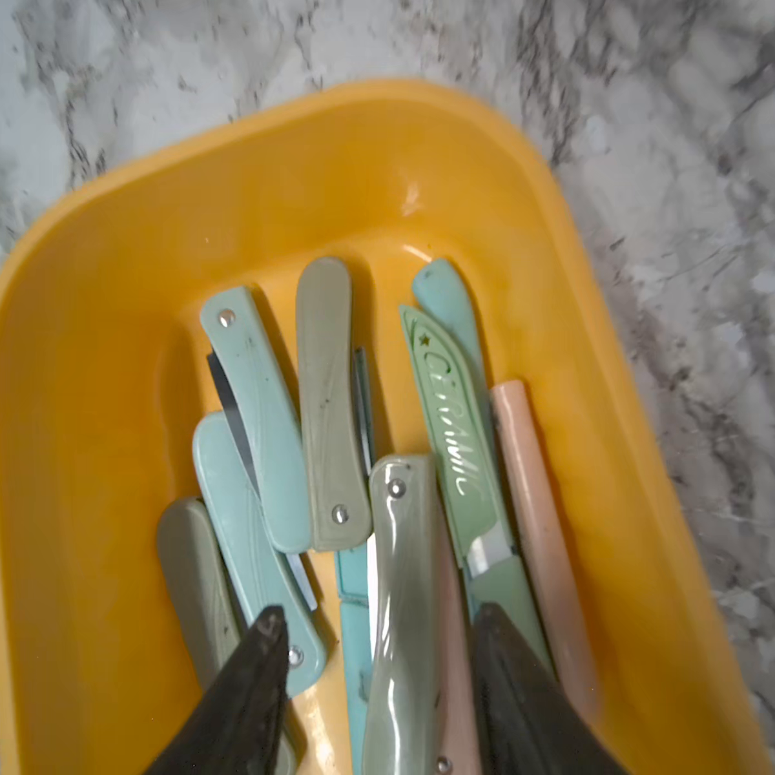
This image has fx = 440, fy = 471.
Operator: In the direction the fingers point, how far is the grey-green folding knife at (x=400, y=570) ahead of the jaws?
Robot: 0.036 meters
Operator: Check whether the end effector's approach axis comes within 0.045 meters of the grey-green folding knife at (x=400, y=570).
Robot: yes
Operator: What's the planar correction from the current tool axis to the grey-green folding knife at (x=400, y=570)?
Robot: right by 0.009 meters, then down by 0.022 meters
